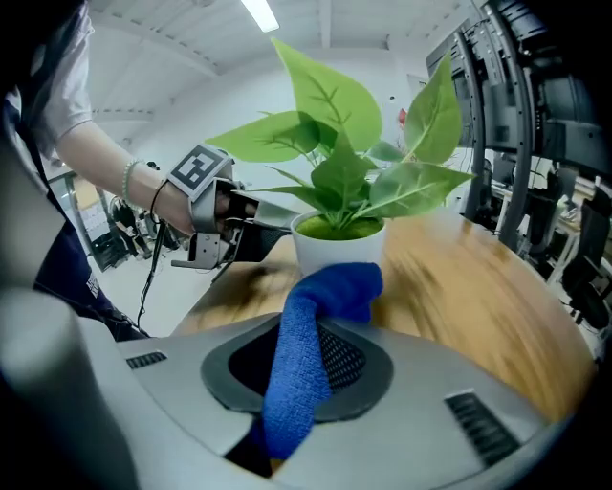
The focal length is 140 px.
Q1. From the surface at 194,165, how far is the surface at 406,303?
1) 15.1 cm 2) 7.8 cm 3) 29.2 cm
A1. 3

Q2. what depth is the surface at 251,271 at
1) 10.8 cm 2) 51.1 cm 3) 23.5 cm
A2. 3

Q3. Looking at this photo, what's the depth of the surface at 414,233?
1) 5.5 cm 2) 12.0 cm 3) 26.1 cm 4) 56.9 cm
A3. 3

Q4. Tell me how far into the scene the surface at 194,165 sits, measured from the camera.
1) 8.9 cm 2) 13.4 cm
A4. 2

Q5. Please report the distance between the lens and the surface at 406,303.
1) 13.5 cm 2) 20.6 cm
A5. 1

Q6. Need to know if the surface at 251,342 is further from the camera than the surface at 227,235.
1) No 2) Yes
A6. 1

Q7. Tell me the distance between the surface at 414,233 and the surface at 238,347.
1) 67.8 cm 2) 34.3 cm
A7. 2

